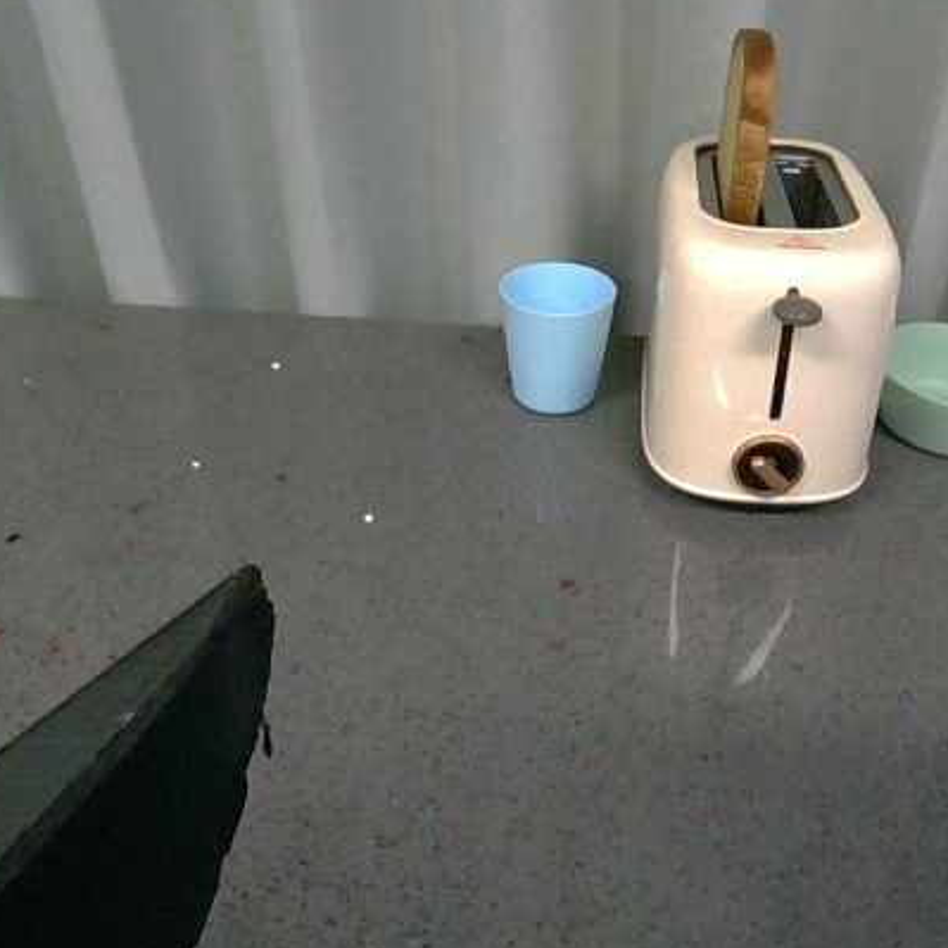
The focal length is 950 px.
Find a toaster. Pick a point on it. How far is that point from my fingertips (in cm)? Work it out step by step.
Where the fingertips would meet: at (657, 603), depth ≈ 10.2 cm
Toaster: at (773, 324), depth ≈ 48.4 cm
Ahead = object depth - fingertip depth = 48.4 - 10.2 = 38.2 cm
Right of the fingertips ≈ 9.3 cm
Down from the fingertips ≈ -6.2 cm
Straight-line distance = √(ahead² + right² + down²) = √(38.2² + 9.3² + (-6.2)²) = 39.8 cm
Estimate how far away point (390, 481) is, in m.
0.57
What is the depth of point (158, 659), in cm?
8.2
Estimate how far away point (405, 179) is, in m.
0.72
